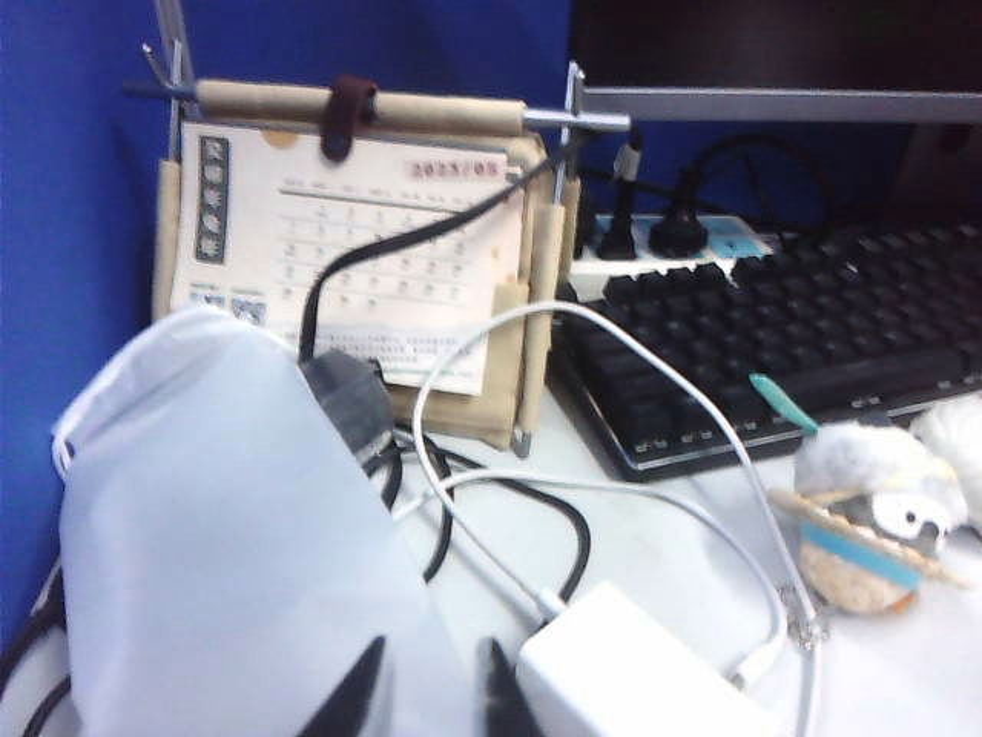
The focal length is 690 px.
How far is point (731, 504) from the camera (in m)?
0.32
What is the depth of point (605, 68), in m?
0.36
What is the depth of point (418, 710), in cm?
18.1
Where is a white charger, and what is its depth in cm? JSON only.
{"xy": [605, 671], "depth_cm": 20.9}
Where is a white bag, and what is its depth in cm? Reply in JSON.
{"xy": [237, 559], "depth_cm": 21.0}
